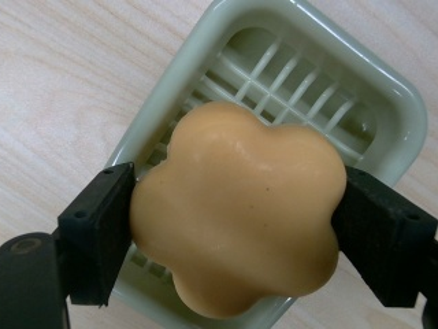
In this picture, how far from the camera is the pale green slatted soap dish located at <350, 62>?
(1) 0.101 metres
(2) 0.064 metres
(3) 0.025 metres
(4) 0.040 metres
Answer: (1)
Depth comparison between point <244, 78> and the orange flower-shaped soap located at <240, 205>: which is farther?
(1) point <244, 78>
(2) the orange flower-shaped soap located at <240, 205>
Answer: (1)
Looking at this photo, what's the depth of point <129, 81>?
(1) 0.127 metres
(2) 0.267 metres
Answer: (1)
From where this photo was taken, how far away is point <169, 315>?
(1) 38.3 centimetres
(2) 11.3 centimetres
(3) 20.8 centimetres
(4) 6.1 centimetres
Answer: (2)
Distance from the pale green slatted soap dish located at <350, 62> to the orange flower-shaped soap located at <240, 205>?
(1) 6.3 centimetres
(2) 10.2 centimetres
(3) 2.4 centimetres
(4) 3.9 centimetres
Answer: (1)
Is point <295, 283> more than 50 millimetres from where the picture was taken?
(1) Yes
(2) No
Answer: (1)
